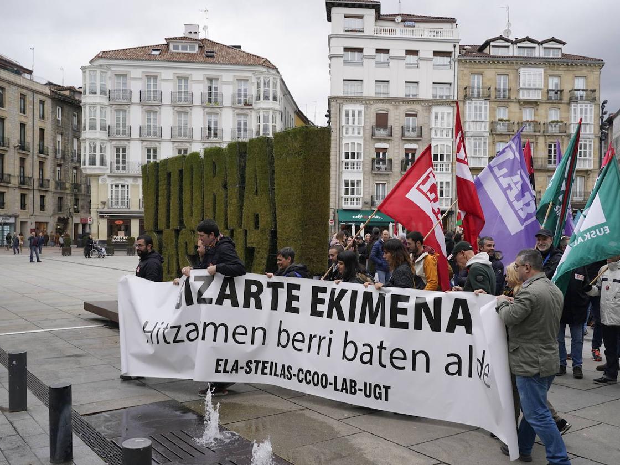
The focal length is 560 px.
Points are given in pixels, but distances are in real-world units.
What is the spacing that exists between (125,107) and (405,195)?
48.8 meters

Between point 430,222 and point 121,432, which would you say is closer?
point 121,432

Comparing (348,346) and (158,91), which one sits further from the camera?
(158,91)

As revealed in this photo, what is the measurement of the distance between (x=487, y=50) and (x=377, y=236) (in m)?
41.4

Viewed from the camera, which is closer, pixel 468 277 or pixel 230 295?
pixel 468 277

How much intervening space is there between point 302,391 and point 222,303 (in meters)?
1.31

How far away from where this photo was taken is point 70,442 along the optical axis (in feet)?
14.4

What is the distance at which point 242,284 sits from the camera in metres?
6.24

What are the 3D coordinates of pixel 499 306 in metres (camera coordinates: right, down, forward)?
(1.48, 0.58, 4.40)

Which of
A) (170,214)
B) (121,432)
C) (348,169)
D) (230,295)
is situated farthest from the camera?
(348,169)

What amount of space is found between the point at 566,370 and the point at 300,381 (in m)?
3.74

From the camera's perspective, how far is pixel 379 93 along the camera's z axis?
47424mm

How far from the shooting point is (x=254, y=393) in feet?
20.3

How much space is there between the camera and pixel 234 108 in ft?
172

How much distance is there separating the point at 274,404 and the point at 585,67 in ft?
169

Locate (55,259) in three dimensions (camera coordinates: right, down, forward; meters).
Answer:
(-14.63, 1.58, 32.46)

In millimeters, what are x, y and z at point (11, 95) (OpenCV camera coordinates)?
(-27937, -12842, 52910)

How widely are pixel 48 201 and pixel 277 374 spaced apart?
5865 centimetres

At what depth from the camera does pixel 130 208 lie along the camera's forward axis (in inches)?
2033

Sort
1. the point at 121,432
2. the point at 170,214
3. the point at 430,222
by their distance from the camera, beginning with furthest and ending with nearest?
the point at 170,214
the point at 430,222
the point at 121,432

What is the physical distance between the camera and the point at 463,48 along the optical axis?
167ft

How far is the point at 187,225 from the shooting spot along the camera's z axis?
10.7 m

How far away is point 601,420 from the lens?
5244 mm
